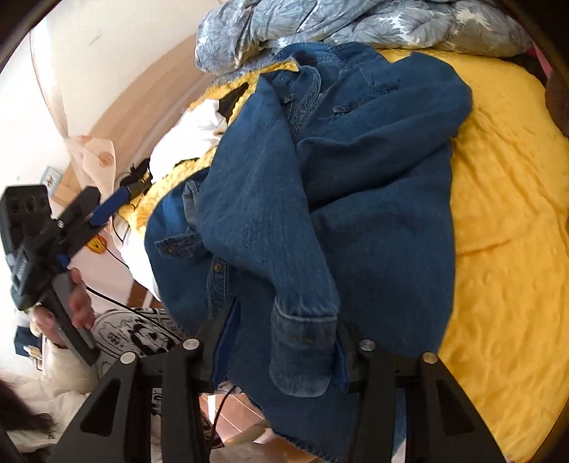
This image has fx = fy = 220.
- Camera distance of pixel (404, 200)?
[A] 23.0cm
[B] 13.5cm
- B
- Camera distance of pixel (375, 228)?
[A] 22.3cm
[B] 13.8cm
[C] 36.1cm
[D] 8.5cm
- B
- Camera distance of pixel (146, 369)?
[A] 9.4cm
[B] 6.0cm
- B
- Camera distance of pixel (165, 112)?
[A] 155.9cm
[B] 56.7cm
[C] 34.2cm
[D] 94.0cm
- D
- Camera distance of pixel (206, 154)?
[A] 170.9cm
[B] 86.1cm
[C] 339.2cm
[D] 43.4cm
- D
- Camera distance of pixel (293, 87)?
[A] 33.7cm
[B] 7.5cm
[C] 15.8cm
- A
